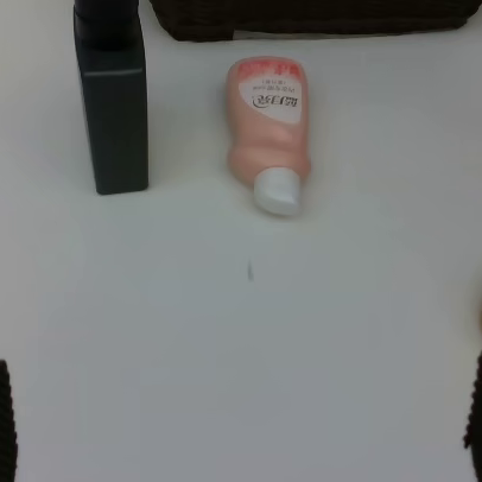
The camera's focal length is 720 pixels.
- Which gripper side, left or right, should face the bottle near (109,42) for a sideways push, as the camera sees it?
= left
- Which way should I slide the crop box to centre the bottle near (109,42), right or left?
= left
